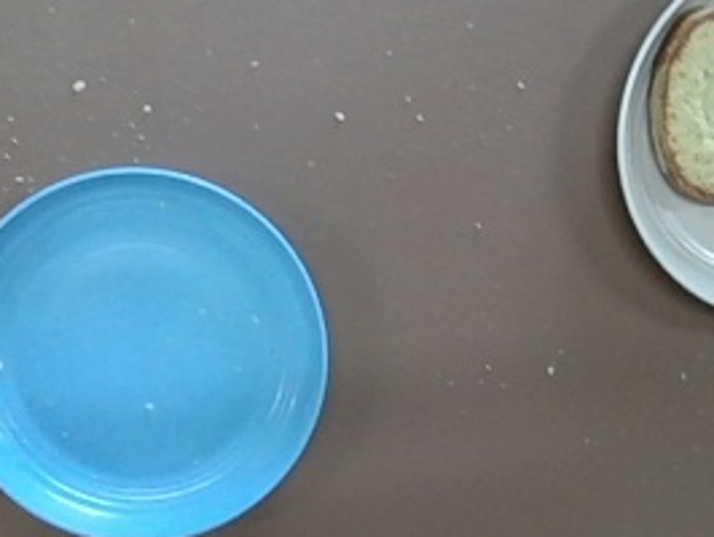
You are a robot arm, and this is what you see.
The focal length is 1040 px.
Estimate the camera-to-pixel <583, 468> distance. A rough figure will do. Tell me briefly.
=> It's roughly 60 cm from the lens.
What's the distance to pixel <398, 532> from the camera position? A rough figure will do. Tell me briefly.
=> The camera is 58 cm from pixel <398, 532>.
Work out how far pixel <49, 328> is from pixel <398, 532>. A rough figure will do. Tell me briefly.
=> About 22 cm.
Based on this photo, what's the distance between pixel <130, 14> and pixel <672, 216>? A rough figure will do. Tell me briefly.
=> Close to 31 cm.
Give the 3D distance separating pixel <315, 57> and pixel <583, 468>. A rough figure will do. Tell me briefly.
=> Around 27 cm.
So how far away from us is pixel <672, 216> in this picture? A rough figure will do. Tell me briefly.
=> 58 cm, roughly.
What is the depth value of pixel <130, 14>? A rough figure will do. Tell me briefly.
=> It's about 53 cm away.
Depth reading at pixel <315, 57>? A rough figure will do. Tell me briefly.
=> Roughly 55 cm from the viewpoint.
